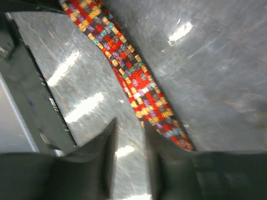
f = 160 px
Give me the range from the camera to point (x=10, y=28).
about 30.8 cm
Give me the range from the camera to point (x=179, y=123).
about 18.9 cm
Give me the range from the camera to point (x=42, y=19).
about 26.9 cm
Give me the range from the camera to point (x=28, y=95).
about 32.1 cm
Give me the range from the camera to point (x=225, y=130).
about 16.8 cm
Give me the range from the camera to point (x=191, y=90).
about 17.7 cm
